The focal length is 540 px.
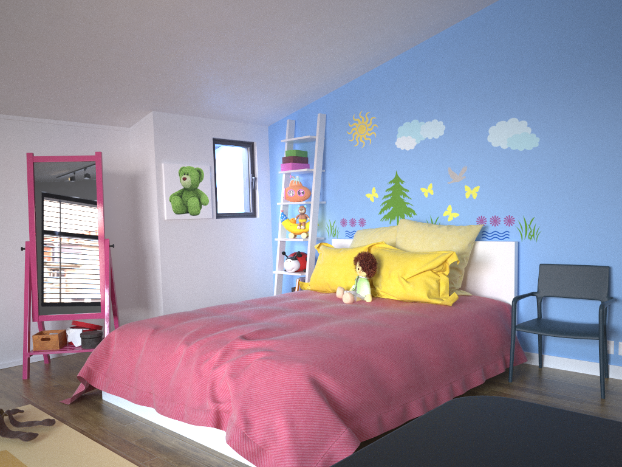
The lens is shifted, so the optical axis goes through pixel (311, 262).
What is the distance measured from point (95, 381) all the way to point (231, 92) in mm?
2345

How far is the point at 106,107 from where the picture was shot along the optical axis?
12.9 feet

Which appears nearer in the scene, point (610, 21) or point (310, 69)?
point (610, 21)

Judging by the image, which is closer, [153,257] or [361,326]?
[361,326]

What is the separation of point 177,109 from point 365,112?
58.2 inches

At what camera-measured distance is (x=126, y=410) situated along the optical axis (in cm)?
289

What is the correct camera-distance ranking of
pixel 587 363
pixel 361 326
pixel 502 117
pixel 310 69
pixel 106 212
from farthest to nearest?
1. pixel 106 212
2. pixel 310 69
3. pixel 502 117
4. pixel 587 363
5. pixel 361 326

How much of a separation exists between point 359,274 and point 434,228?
659 mm

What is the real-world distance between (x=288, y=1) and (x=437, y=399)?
2.28m

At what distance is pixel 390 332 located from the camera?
2626 millimetres

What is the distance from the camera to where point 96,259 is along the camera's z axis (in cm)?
368

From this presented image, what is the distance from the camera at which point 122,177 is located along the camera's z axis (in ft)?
14.4

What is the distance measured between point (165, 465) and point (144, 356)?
64 centimetres

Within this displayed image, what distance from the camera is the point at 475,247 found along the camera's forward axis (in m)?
3.64

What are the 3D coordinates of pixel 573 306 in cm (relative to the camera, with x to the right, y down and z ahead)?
(162, 27, 333)

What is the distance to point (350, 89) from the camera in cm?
434

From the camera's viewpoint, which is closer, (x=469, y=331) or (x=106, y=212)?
(x=469, y=331)

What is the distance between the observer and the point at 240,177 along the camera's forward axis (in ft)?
16.0

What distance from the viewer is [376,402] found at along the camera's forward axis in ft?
7.42

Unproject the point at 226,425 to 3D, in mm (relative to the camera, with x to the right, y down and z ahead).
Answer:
(-340, 656, 2171)

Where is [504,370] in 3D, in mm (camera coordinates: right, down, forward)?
(1127, 625, 3132)

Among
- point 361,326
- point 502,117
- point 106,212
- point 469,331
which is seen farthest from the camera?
point 106,212

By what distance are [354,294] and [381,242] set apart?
46 centimetres
